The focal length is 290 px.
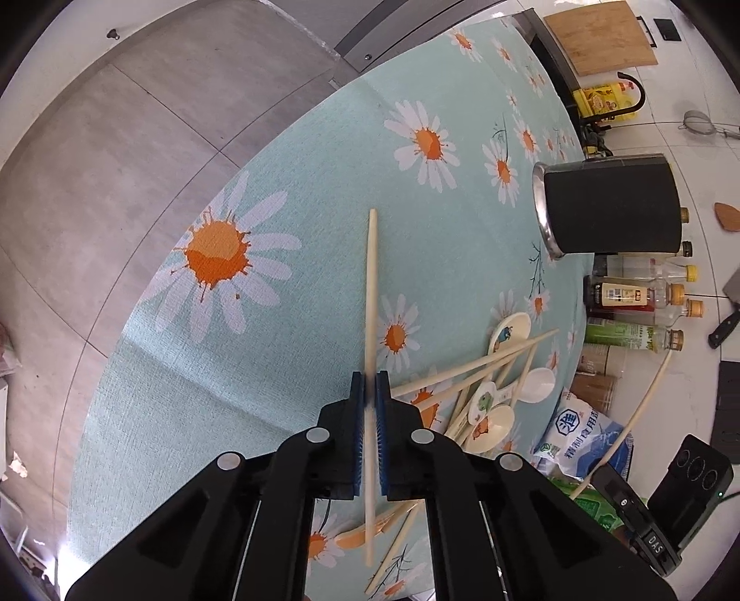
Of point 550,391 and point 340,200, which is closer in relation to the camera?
point 340,200

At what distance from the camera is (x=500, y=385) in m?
0.211

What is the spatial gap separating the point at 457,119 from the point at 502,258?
4.35 inches

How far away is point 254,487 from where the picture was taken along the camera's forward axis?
0.065 meters

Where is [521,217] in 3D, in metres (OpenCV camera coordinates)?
(0.135, -0.084, 0.224)

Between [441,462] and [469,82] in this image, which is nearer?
[441,462]

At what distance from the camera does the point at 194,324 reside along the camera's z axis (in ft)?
0.283

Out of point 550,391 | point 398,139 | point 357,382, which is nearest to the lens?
point 357,382

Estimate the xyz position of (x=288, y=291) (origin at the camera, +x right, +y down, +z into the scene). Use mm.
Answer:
(-32, -7, 107)

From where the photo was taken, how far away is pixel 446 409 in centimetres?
17.0

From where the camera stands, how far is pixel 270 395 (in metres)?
0.104

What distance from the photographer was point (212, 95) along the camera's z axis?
2.382ft

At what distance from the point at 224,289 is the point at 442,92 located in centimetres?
19.2

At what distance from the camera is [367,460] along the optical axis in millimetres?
133

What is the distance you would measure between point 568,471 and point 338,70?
1610 mm

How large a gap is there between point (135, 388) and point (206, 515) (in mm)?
56

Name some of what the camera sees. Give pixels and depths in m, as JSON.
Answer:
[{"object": "daisy tablecloth", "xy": [259, 351], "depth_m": 0.101}, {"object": "pale wooden chopstick", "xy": [372, 278], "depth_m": 0.127}]

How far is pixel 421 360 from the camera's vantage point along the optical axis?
0.502 feet
